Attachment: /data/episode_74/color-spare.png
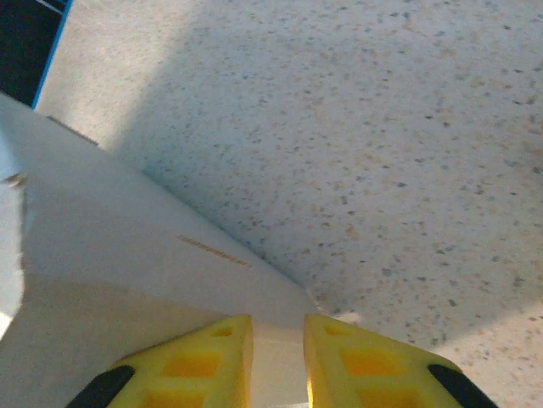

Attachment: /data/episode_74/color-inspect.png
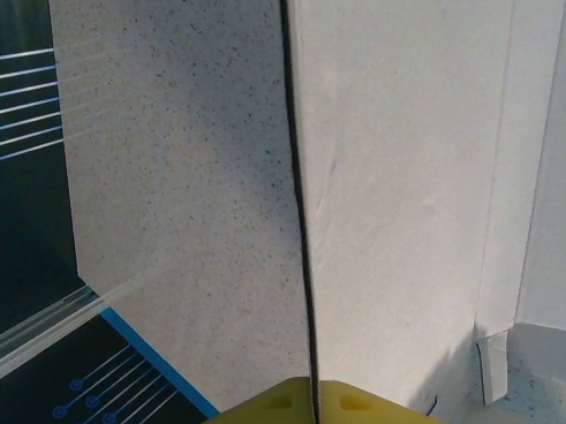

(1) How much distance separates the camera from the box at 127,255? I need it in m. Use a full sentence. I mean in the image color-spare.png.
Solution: The estimated depth of the box at 127,255 from the camera is 0.076m.
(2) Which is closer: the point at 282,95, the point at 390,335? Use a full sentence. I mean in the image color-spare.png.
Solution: Comparing the point at 282,95 and the point at 390,335, the smaller distance from the camera belongs to the point at 390,335.
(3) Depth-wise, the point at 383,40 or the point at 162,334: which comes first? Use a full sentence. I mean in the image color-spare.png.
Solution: Between the point at 383,40 and the point at 162,334, the one more in the foreground is the point at 162,334.
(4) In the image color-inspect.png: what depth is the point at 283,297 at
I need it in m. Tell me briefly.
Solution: The depth at the point at 283,297 is 0.411m.
